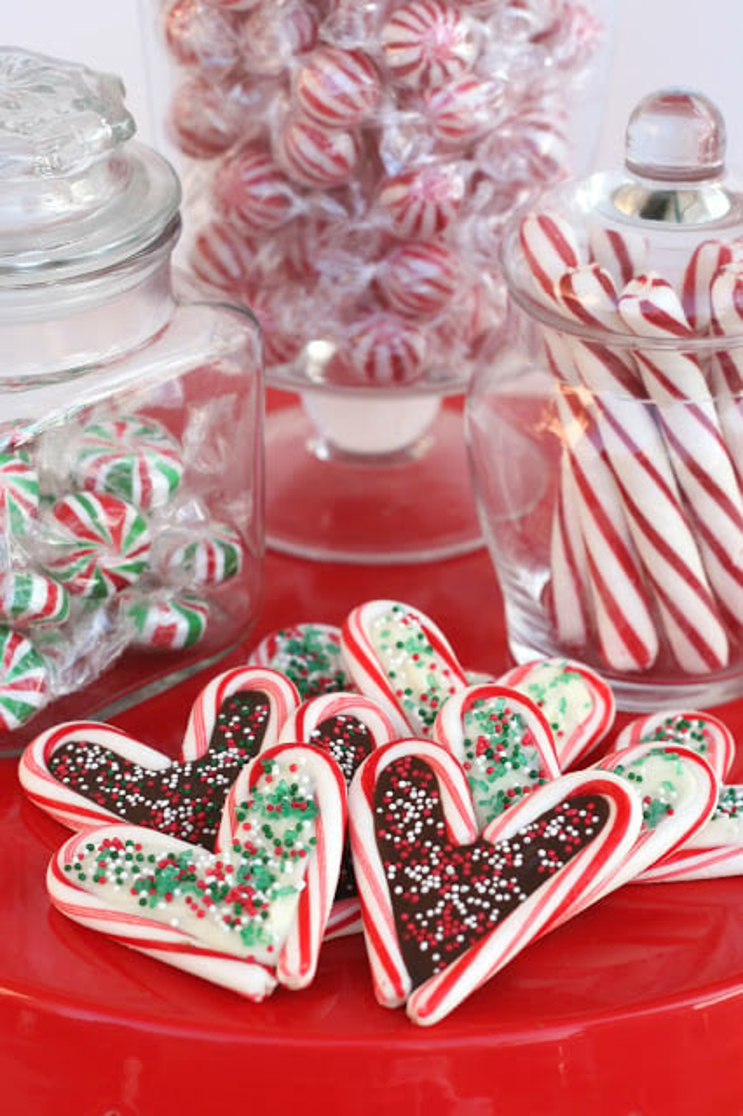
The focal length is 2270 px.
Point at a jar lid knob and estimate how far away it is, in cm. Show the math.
Pixel: (675, 138)
Edges: (627, 131), (724, 143)
Apparent size = √((724 - 627)² + (143 - 131)²) = 98 px
Actual size ≈ 2.3 cm
Depth = focal length · actual size / apparent size = 2270 · 2.3 / 98 = 53.3 cm
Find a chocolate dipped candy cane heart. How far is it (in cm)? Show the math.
Pixel: (229, 884)
Edges: (68, 916), (340, 839)
Apparent size = √((340 - 68)² + (916 - 839)²) = 283 px
Actual size ≈ 6.0 cm
Depth = focal length · actual size / apparent size = 2270 · 6.0 / 283 = 48.1 cm
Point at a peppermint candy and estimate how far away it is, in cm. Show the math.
Pixel: (129, 461)
Edges: (77, 447), (182, 473)
Apparent size = √((182 - 77)² + (473 - 447)²) = 108 px
Actual size ≈ 2.5 cm
Depth = focal length · actual size / apparent size = 2270 · 2.5 / 108 = 52.5 cm
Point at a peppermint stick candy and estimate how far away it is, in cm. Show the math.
Pixel: (590, 483)
Edges: (538, 215), (625, 668)
Apparent size = √((625 - 538)² + (668 - 215)²) = 461 px
Actual size ≈ 11.0 cm
Depth = focal length · actual size / apparent size = 2270 · 11.0 / 461 = 54.2 cm
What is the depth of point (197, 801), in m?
0.502
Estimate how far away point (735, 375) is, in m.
0.527
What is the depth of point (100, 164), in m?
0.525
